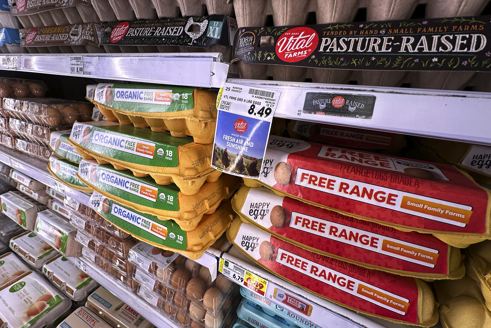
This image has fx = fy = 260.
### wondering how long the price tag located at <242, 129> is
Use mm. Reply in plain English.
End to end, the price tag located at <242, 129> spans about 119 mm.

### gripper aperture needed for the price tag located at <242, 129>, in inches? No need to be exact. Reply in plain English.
In reality, the price tag located at <242, 129> is 3 in wide.

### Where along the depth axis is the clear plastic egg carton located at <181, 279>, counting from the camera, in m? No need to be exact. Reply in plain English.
The z-distance from the camera to the clear plastic egg carton located at <181, 279> is 0.55 m.

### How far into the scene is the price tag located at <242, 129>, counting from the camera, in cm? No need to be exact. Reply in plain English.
The price tag located at <242, 129> lies at roughly 35 cm from the camera.

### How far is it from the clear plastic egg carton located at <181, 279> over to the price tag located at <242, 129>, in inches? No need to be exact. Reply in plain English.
In the real scene, the clear plastic egg carton located at <181, 279> and the price tag located at <242, 129> are separated by 14 in, point to point.

